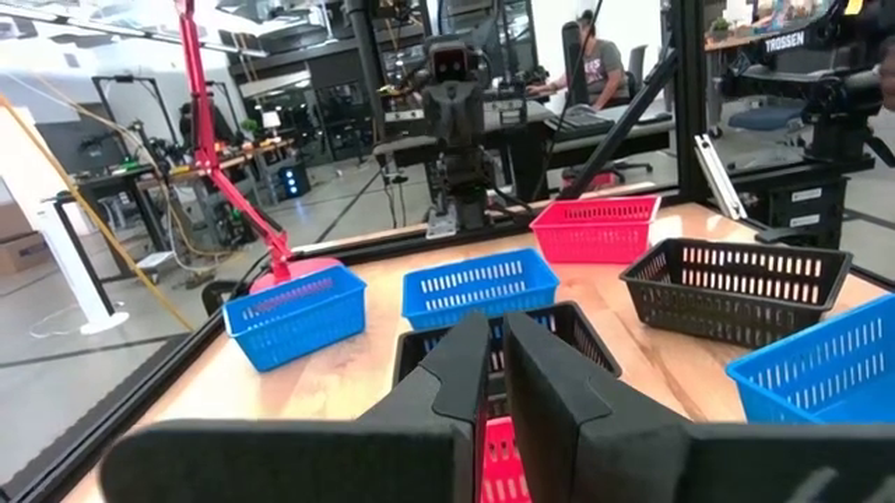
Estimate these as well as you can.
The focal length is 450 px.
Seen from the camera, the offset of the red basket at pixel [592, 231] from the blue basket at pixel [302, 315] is 33.6 cm to the right, 9.5 cm up and 8.2 cm forward.
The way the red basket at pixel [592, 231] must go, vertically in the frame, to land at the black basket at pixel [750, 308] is down.
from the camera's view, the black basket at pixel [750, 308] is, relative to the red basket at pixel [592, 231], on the right.
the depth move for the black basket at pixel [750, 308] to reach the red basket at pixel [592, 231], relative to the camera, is farther
